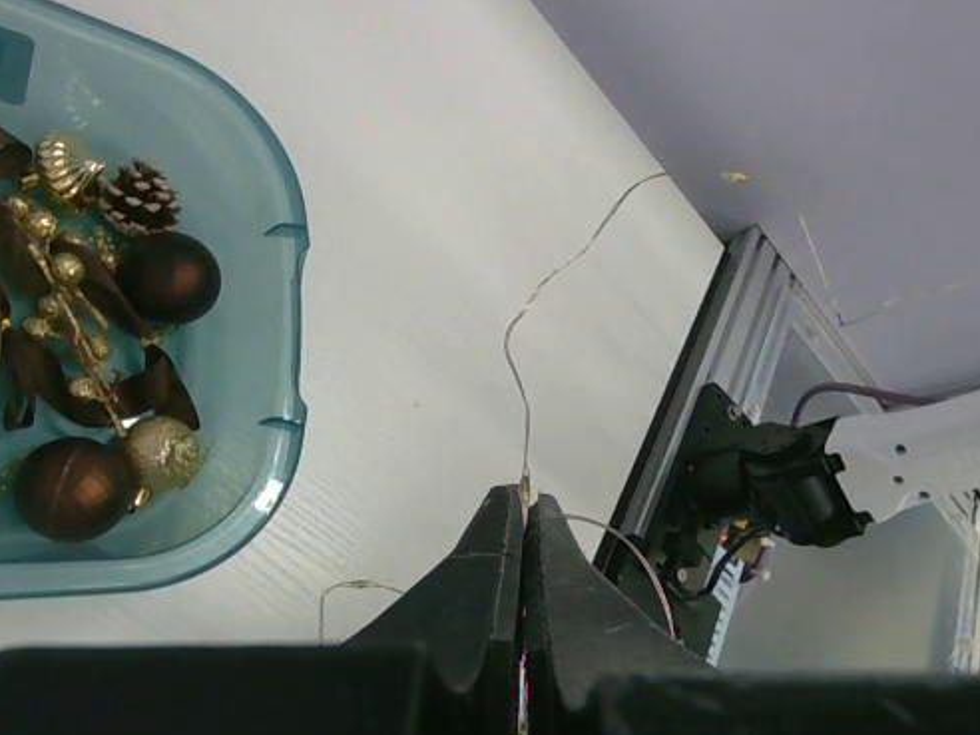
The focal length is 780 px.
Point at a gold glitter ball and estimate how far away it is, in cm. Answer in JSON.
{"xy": [162, 447], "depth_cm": 37.4}
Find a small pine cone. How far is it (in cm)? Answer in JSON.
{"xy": [136, 202], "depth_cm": 39.0}
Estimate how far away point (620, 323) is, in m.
0.659
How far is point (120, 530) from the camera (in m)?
0.364
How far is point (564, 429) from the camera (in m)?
0.593
